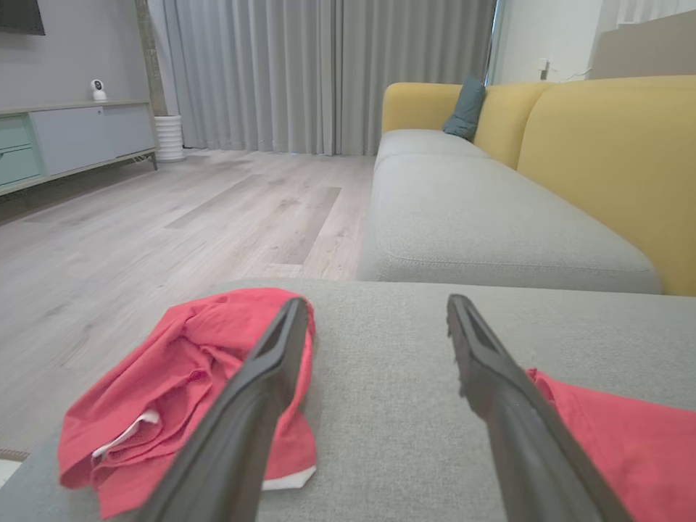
1. The point at (73, 457) closer than 100 mm to the lens? Write 1 for yes and 0 for no.
0
2. camera-to-point at (348, 91) minus camera-to-point at (533, 72)?
roughly 1371 mm
3. Depth of the point at (18, 307) from the viewer?
roughly 1107 mm
4. please estimate depth for the point at (151, 135)
roughly 2818 mm
